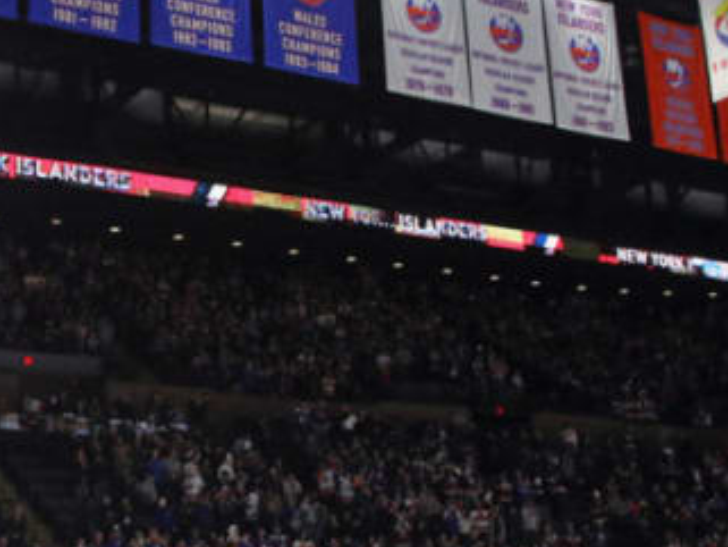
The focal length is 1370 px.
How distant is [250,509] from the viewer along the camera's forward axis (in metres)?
25.4

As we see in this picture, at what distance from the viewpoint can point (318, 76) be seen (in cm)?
2061

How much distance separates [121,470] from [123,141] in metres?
7.41

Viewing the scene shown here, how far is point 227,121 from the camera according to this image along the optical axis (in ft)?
102

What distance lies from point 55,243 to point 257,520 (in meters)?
8.41

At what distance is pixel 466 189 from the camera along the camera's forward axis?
34204 millimetres

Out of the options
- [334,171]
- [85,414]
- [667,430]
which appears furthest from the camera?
[667,430]

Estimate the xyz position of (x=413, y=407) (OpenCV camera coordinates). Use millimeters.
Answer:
(1175, 3204, 33003)

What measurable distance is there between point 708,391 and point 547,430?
19.3 ft

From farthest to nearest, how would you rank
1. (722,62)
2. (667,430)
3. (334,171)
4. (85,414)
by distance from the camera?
(667,430) → (334,171) → (85,414) → (722,62)

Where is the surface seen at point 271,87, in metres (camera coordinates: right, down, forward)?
(-1.81, -3.61, 26.51)

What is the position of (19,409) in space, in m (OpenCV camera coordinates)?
(-6.82, 2.70, 26.56)

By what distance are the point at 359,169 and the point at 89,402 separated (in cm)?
858

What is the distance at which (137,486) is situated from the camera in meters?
24.9

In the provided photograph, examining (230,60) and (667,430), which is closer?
(230,60)

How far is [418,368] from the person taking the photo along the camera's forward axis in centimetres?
3355

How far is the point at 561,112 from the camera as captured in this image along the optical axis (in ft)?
74.2

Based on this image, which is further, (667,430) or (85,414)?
(667,430)

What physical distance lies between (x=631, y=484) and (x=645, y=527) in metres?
1.62

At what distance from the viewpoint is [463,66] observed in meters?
21.5

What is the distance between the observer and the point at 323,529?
26.3m

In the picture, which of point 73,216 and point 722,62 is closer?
point 722,62

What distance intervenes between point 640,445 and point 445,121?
11.8 m
